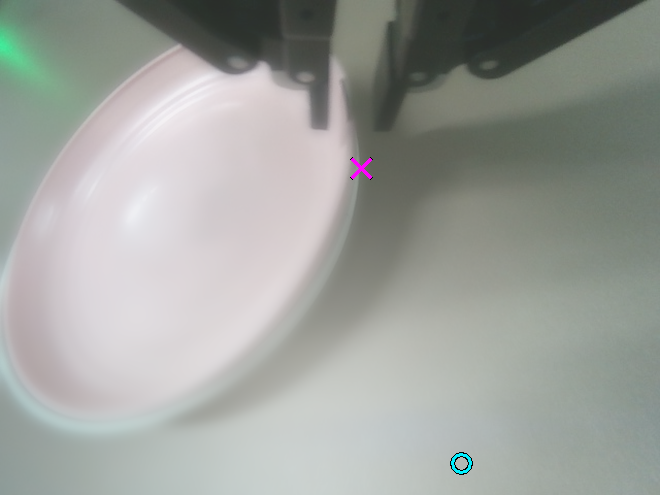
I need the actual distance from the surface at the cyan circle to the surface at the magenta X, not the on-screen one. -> 119 millimetres.
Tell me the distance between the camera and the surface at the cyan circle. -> 117 millimetres.
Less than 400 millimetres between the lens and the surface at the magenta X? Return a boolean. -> True
